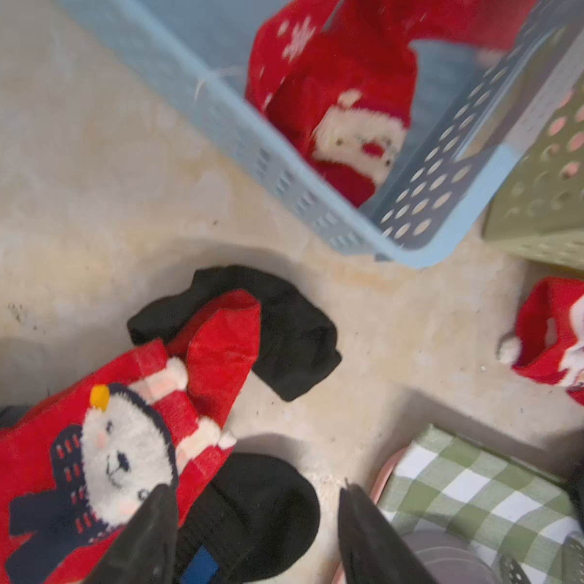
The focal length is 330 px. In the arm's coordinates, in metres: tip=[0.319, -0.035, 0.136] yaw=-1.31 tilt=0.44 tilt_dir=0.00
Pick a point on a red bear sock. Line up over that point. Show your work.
Red bear sock: pixel (113, 455)
Spot straight below the gripper: (229, 399)
Error right in the image ≈ -0.056 m
Error up in the image ≈ -0.017 m
Image right, in the arm's axes = (cos(yaw), sin(yaw)) = (cos(-1.31), sin(-1.31)) = (0.258, -0.966)
Image up, in the arm's axes = (-sin(yaw), cos(yaw)) = (0.966, 0.258)
Move = error right * image right + error up * image up = -0.056 * (0.258, -0.966) + (-0.017) * (0.966, 0.258) = (-0.031, 0.050) m
Goal = tip + move = (0.319, -0.035) + (-0.031, 0.050) = (0.288, 0.015) m
Distance to move = sqrt((-0.031)^2 + 0.050^2) = 0.059 m
Lined up before the move (within 0.02 m)? 0.059 >= 0.02, so no
